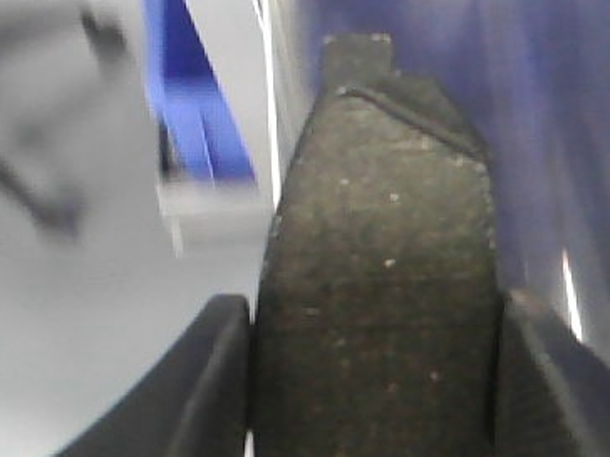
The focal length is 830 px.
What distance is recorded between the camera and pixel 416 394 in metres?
0.112

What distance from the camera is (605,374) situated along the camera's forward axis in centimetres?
9.2

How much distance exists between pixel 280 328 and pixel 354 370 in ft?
0.037

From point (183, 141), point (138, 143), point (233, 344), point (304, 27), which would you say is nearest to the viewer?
point (233, 344)

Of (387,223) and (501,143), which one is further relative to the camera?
(501,143)

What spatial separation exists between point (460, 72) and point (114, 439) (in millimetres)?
375

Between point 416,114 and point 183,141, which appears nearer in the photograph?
point 416,114

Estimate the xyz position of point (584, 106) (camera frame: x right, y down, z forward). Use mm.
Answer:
(142, -62, 407)

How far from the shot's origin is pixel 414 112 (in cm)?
11.8

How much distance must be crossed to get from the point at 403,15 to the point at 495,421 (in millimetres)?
371

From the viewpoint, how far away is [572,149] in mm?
396

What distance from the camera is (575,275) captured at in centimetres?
36.7

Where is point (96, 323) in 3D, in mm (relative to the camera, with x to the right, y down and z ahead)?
(-308, 139, 1291)

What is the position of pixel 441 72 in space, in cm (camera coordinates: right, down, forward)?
(7.3, -8.3, 43.3)

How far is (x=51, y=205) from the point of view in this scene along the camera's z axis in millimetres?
1384

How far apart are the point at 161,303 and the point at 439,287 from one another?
1203 mm

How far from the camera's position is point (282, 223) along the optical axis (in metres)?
0.113

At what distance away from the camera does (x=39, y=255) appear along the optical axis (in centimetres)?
135.6

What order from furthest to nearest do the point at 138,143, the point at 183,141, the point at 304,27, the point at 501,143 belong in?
the point at 138,143
the point at 183,141
the point at 304,27
the point at 501,143

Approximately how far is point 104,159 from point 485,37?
1.057 meters

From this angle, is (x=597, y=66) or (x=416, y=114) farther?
(x=597, y=66)

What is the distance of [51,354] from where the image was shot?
4.205 ft

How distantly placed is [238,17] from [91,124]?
0.935 meters
